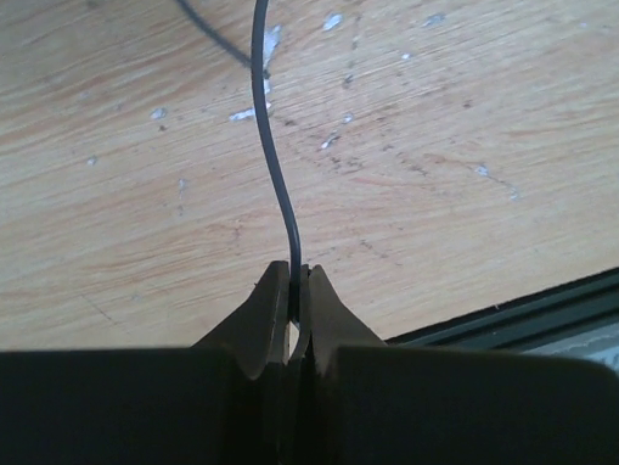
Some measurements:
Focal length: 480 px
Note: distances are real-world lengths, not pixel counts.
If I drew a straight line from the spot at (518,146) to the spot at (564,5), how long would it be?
6.4 centimeters
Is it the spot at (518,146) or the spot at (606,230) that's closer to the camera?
The spot at (518,146)
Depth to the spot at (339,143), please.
20.8 centimeters
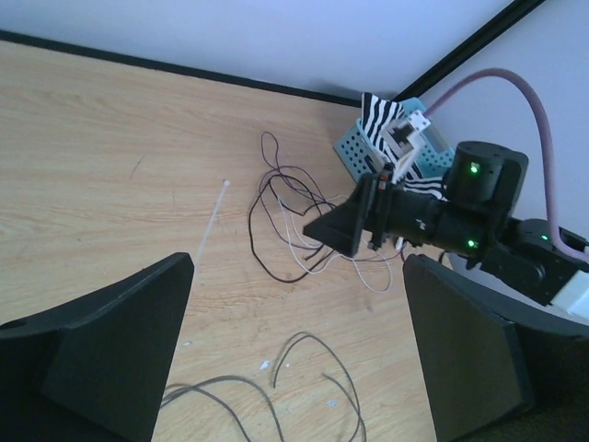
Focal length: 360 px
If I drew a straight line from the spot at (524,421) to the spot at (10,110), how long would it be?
52.0 centimeters
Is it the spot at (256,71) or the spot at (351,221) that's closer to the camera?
The spot at (351,221)
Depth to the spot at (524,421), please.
7.2 centimeters
